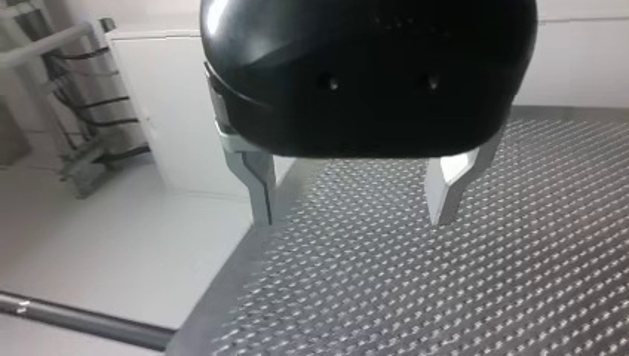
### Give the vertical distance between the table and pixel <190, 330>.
It's 0.0cm up.

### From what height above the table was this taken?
It's 39.7cm up.

